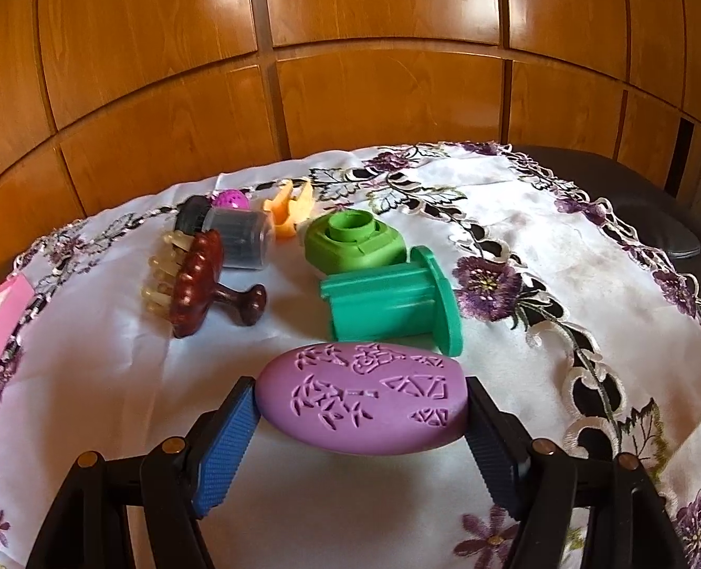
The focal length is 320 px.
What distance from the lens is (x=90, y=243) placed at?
29.6cm

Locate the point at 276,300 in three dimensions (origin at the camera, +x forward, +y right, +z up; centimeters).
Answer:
(19.7, -4.6, -1.0)

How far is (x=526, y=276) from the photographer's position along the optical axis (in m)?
0.19

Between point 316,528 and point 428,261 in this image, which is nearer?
point 316,528

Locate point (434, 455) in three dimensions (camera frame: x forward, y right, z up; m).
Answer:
(0.113, 0.034, -0.069)

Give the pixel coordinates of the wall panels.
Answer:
(364,6)

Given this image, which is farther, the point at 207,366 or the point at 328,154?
the point at 328,154

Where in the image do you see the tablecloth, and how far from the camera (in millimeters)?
[547, 220], 248 millimeters

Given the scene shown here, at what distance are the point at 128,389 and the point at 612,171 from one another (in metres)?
0.64

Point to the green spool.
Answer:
(390, 304)

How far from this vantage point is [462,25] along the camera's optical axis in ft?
1.19

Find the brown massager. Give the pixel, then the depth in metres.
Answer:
(196, 283), 0.148 metres

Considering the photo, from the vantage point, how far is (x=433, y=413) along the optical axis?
9.1cm

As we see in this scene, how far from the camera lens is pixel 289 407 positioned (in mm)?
95

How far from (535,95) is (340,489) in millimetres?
648

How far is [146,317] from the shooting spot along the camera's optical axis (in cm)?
19.0

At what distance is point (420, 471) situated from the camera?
0.11 meters

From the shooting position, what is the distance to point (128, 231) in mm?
300

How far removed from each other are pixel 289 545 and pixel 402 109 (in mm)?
524

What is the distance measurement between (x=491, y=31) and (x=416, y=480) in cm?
59.6

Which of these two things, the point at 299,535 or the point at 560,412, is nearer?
the point at 299,535
